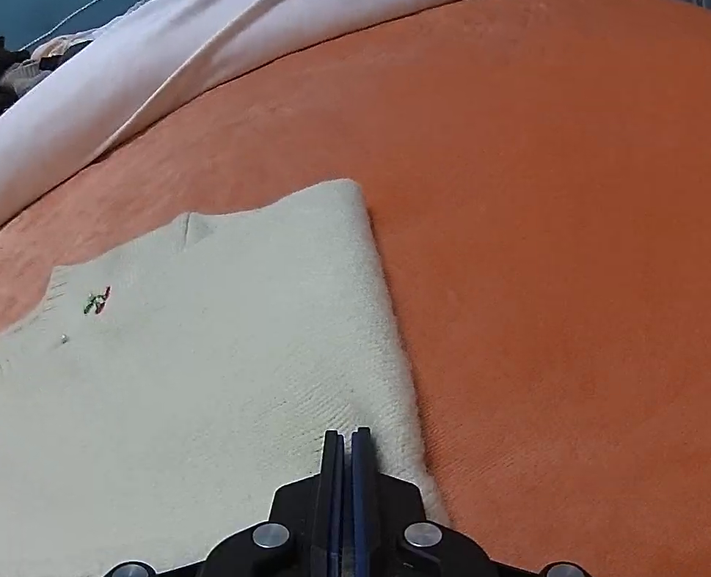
Is the camera more than 7 cm away from the orange blanket near 645,283?
yes
Can you tell how far pixel 474,63 is from the camera?
40.0 cm
Give the depth of pixel 253,400 relative to the camera.
15.2 cm
Please report the distance between the lens and the cream knitted sweater near 174,400.
16.4 cm
how far away is the cream knitted sweater near 174,400 from the orange blanket near 645,283
18.6 cm
Figure out whether pixel 604,159 or pixel 424,270 is nearer the camera.
pixel 424,270
